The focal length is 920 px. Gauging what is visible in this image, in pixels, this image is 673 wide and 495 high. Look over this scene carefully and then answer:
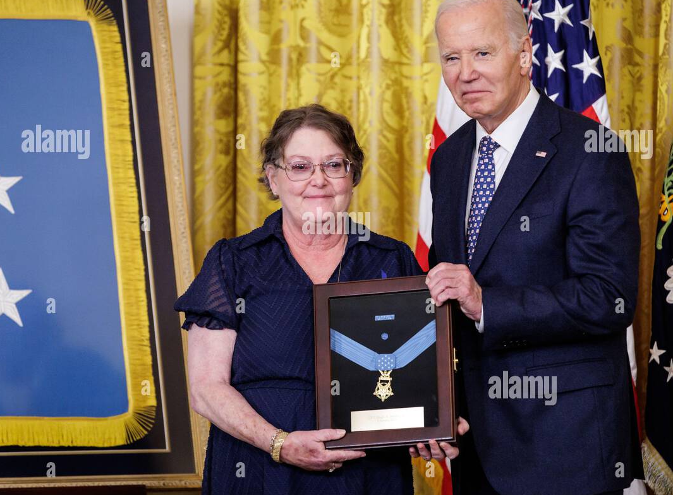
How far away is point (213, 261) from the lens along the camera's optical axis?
237 cm

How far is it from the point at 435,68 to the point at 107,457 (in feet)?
6.72

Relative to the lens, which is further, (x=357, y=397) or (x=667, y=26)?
(x=667, y=26)

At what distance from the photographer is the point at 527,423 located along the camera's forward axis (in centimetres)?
233

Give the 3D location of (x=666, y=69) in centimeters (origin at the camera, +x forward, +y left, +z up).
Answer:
(383, -138, 74)

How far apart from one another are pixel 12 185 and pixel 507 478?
2.06 meters

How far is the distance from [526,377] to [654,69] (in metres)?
2.16

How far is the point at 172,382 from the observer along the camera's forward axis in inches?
131

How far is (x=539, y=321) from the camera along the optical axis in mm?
2229

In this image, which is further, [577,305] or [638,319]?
[638,319]

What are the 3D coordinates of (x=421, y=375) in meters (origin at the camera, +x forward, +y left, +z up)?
(2.21, -0.20, -0.31)

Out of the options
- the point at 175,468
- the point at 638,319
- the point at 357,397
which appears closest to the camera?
the point at 357,397

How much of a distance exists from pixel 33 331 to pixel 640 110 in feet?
8.62

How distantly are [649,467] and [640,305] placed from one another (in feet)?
2.29

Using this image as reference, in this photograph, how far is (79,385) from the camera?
329 centimetres

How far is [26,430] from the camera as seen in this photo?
128 inches

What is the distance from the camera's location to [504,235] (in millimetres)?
2354

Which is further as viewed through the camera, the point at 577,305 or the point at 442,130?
the point at 442,130

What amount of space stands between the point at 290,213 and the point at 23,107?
148cm

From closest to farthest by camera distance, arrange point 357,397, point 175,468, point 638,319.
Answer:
point 357,397, point 175,468, point 638,319

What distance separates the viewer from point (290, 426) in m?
2.23

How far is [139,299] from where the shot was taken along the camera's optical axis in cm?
334

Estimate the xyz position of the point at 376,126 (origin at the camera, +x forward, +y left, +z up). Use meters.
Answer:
(3.87, -0.17, 0.51)
